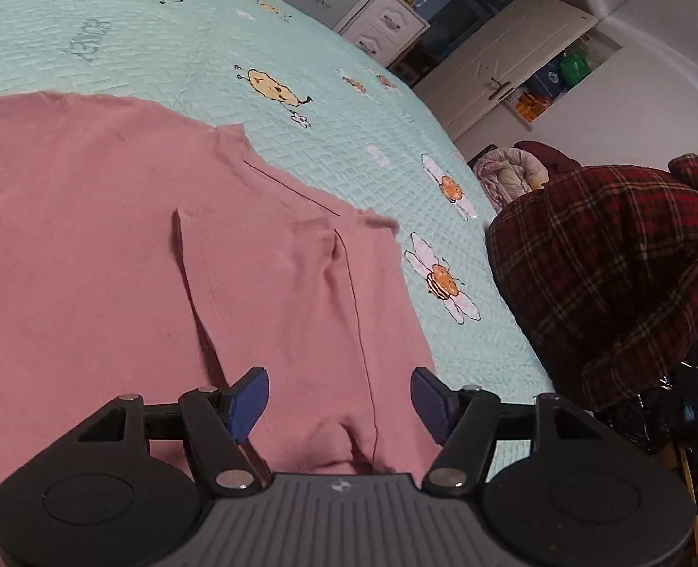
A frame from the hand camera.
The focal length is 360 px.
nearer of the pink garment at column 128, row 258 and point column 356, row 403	The pink garment at column 128, row 258
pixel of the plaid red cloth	column 614, row 273
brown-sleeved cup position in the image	Can't see any brown-sleeved cup
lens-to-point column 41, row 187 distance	157 mm
